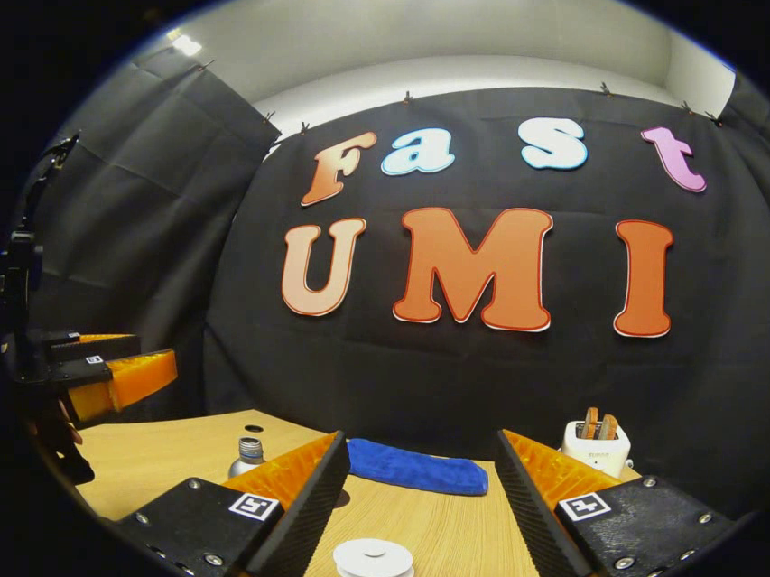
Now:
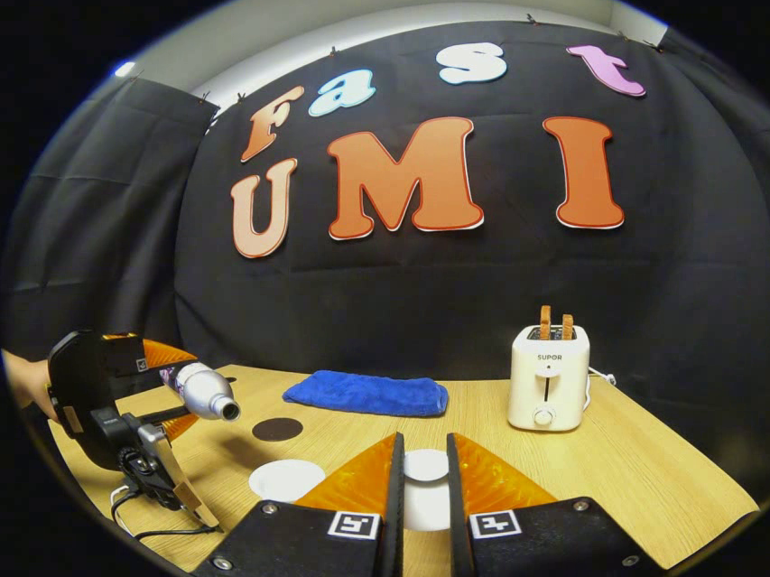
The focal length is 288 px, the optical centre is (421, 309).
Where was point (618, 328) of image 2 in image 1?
[646, 422]
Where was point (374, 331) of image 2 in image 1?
[421, 411]
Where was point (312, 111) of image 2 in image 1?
[385, 167]
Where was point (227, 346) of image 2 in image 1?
[253, 392]
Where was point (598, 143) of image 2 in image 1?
[661, 249]
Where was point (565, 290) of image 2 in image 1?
[608, 390]
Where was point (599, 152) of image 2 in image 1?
[660, 259]
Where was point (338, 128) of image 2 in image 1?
[413, 195]
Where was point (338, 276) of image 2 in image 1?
[394, 353]
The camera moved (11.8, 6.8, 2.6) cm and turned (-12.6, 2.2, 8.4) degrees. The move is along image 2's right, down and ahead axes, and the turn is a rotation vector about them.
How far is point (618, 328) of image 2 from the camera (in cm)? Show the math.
Same point in image 1: (646, 422)
Lens distortion: too large to triangulate
Depth ≈ 50.6 cm
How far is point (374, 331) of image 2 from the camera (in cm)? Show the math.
Same point in image 1: (421, 411)
Lens distortion: too large to triangulate
Depth ≈ 67.8 cm
